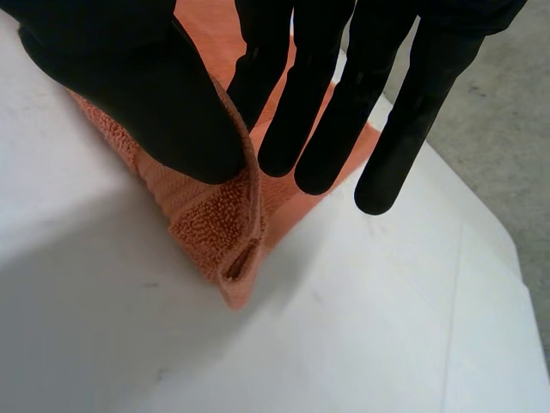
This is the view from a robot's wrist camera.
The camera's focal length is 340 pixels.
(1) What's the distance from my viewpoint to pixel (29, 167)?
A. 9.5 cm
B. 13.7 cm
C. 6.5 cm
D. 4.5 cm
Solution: B
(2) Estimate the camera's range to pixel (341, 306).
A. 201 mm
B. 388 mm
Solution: A
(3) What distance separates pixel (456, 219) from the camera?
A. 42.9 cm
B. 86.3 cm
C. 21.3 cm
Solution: A
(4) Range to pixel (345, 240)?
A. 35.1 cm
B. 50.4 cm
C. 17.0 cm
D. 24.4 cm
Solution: D
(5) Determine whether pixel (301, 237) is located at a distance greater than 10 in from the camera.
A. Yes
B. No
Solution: B
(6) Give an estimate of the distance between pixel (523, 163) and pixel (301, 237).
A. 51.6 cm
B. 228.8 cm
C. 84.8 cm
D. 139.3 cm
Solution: A
